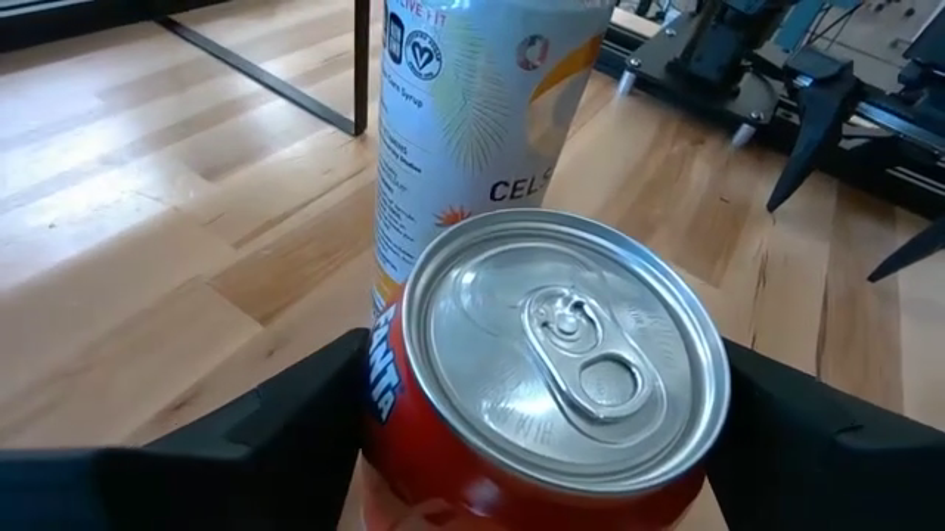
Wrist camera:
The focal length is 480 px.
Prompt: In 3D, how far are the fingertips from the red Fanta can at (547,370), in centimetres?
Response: 3.1 cm

